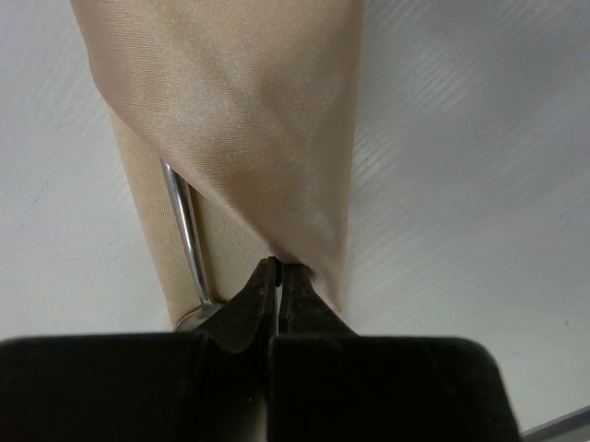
- So which is further, the silver spoon near <186, 241> or the peach-orange cloth napkin near <241, 110>?
= silver spoon
- How far off is the point at <13, 261> from whoever took this picture? Measure in centimetres.
= 17.8
- Could you check which is nearer to the camera, the point at <450, 14> or the point at <538, 250>?
= point at <450, 14>
